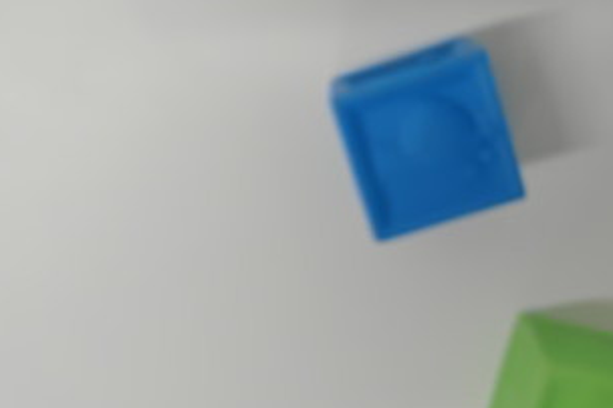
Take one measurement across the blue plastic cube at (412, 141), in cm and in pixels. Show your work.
Real span ≈ 5.5 cm
Endpoints: (350, 161), (504, 113)
Span in the image = √((504 − 350)² + (161 − 113)²) = 161 px
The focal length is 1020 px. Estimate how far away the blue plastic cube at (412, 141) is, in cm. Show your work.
Depth = focal length × real span ÷ span in the image = 1020 × 5.5 ÷ 161 = 34.8 cm
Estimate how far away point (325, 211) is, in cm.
40.5
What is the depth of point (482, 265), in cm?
40.9
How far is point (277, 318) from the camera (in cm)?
41.6
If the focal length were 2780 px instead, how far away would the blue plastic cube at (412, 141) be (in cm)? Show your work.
Depth = focal length × real span ÷ span in the image = 2780 × 5.5 ÷ 161 = 95.0 cm
